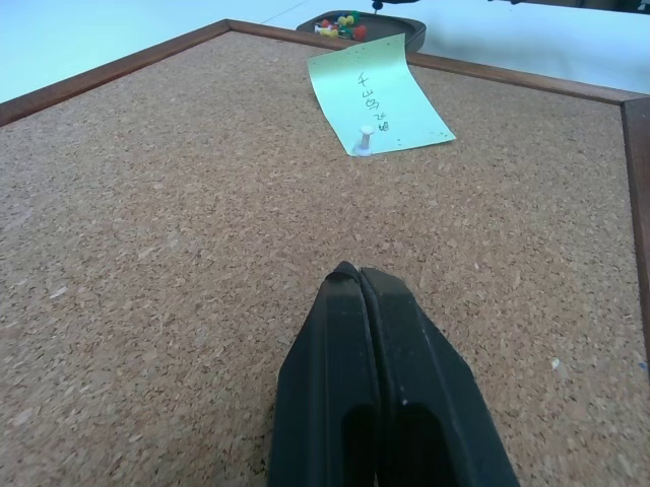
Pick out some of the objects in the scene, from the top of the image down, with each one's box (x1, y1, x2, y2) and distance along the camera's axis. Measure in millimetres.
1. black tray: [297, 10, 426, 52]; 319 mm
2. colorful push pin: [352, 25, 367, 42]; 294 mm
3. cork board: [0, 32, 650, 486]; 133 mm
4. green sticky note: [308, 33, 455, 155]; 208 mm
5. white push pin: [354, 125, 375, 156]; 173 mm

